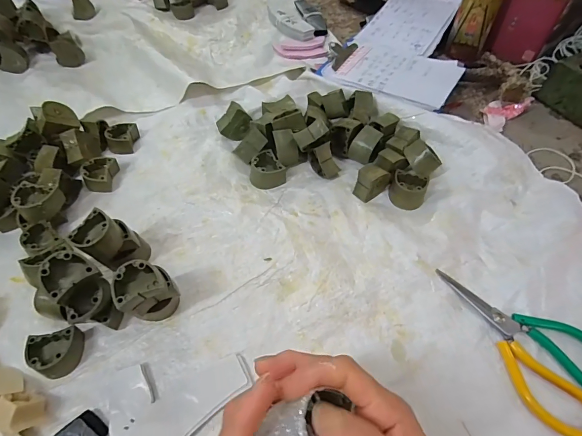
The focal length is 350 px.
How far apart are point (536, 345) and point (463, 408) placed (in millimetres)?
106

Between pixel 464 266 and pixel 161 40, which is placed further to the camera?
pixel 161 40

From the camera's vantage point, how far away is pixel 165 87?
0.604m

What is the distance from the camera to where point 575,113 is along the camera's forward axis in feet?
1.791

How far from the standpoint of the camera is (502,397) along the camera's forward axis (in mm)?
335

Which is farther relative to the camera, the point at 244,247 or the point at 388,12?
the point at 388,12

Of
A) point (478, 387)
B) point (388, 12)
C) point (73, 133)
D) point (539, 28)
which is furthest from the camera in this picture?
point (388, 12)

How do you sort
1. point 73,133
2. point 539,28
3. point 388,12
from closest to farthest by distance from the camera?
point 73,133
point 539,28
point 388,12

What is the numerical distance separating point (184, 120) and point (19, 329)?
34.7 cm

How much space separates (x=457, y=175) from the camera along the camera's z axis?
491 millimetres

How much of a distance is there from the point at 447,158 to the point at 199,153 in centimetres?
36.3

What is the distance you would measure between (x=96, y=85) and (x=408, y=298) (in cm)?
61.3

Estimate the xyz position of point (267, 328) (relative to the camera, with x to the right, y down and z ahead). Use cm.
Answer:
(-2.5, 12.1, 38.4)

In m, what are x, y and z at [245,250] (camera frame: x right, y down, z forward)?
(-0.056, 0.041, 0.433)

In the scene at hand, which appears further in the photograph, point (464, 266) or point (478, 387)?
point (464, 266)

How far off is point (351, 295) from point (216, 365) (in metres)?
0.162

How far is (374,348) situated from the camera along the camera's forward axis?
0.369m

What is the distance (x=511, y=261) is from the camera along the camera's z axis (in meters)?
0.410

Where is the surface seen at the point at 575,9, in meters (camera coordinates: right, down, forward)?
(0.499, -0.366, 0.612)

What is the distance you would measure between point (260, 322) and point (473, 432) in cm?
22.7

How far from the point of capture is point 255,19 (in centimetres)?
76.5

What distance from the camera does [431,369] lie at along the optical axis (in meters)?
0.351

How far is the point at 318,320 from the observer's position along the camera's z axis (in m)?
0.385
